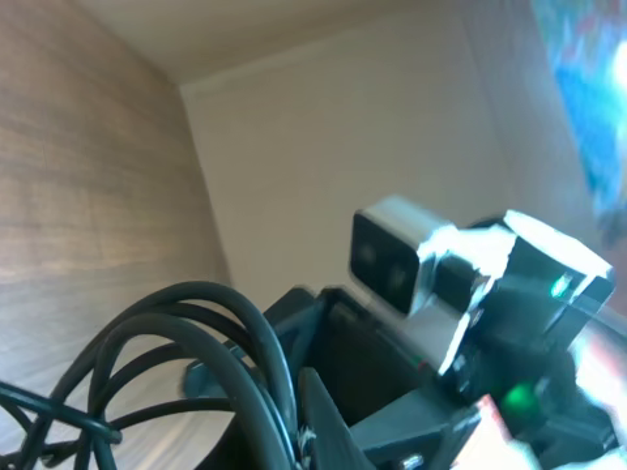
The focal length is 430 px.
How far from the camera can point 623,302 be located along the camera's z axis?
7.847 ft

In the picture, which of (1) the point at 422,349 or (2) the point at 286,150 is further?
(2) the point at 286,150

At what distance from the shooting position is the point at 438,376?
18.6 cm

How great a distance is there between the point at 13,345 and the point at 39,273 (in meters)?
0.075

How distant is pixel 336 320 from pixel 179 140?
0.753 m

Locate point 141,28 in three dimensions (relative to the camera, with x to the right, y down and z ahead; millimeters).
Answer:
(-299, -361, 721)

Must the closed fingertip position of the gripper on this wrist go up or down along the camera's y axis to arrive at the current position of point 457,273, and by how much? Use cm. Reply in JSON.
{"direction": "up", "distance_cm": 1.9}

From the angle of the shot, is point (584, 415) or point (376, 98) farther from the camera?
point (376, 98)

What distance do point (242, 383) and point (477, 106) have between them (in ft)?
3.142

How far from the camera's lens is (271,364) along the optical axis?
8.1 centimetres

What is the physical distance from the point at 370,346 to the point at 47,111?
46.4 centimetres

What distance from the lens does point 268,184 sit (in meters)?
0.956

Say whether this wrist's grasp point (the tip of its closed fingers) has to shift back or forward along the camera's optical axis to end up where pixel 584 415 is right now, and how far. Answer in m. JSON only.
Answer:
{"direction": "forward", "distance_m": 0.153}

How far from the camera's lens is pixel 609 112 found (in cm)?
237.7

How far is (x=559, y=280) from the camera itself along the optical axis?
219 millimetres

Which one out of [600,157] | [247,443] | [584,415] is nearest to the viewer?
[247,443]

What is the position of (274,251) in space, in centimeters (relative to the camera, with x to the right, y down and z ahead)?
(-8.8, 3.7, 95.6)

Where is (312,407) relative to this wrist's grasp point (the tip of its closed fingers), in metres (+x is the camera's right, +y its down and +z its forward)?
(0.005, -0.005, -0.024)

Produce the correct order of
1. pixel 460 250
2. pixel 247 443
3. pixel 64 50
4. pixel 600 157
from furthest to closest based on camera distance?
1. pixel 600 157
2. pixel 64 50
3. pixel 460 250
4. pixel 247 443

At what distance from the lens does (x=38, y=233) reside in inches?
15.81

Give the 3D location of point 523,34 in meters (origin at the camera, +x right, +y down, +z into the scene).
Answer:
(0.438, -0.419, 0.900)

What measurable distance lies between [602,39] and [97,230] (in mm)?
2812

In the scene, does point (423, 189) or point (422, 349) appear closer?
point (422, 349)

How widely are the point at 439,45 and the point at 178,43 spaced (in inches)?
21.25

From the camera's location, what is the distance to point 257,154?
37.69 inches

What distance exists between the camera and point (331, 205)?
94.1 cm

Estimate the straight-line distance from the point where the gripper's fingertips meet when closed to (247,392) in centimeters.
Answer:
2.5
